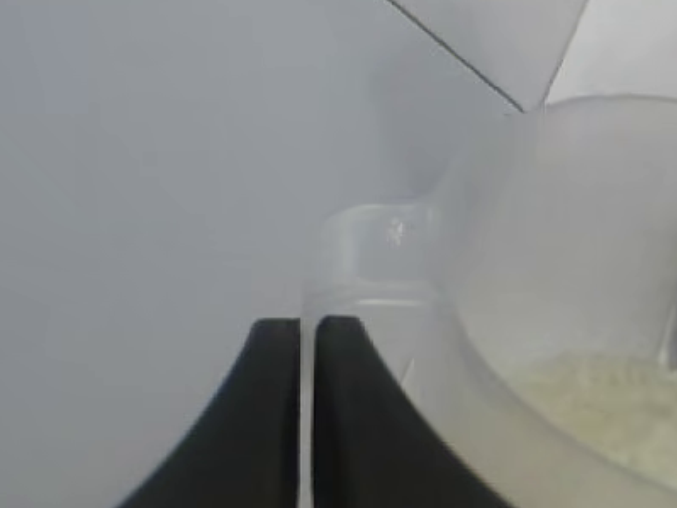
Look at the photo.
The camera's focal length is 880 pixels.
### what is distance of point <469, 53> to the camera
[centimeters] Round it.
I'd say 51 centimeters.

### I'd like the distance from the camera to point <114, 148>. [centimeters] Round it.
I'd say 39 centimeters.

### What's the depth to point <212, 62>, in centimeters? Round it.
The depth is 42 centimeters.

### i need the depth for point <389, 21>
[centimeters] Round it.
Maybe 47 centimeters.

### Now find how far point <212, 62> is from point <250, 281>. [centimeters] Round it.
Roughly 11 centimeters.

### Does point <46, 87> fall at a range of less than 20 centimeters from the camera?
no

